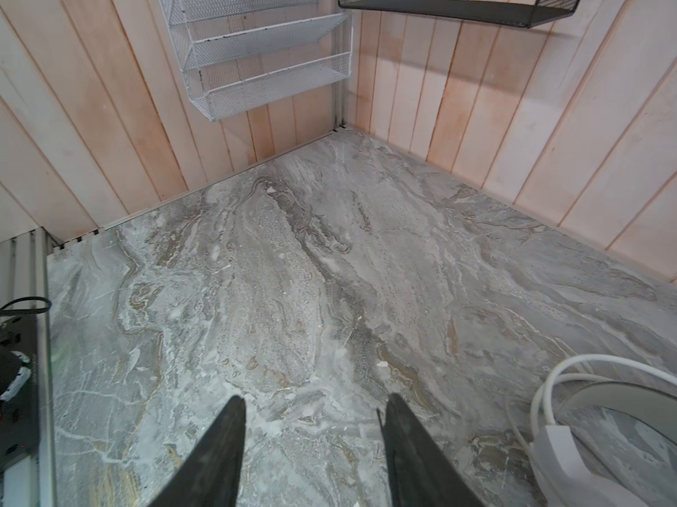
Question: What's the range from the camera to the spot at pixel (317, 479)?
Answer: 27.0 cm.

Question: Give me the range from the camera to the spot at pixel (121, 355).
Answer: 34.1 cm.

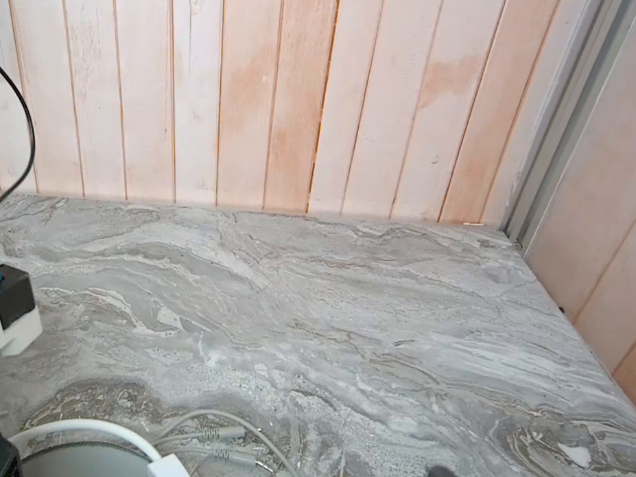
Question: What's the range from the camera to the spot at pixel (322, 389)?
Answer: 43.2 cm.

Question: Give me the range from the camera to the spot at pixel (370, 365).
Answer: 46.8 cm.

